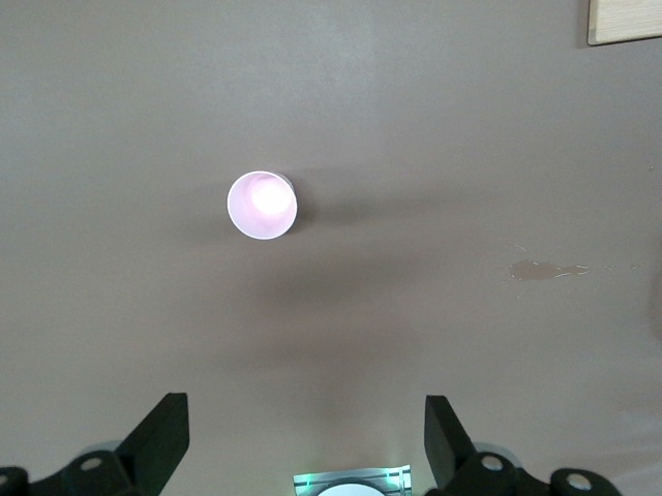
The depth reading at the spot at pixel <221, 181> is 510 mm.
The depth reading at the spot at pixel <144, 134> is 490 mm.
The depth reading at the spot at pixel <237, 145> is 497 mm.
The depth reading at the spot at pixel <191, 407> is 612 mm.
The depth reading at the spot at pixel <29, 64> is 464 mm.
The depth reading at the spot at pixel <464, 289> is 561 mm.
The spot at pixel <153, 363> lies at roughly 588 mm from the camera.
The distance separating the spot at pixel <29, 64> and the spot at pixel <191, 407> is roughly 500 mm.
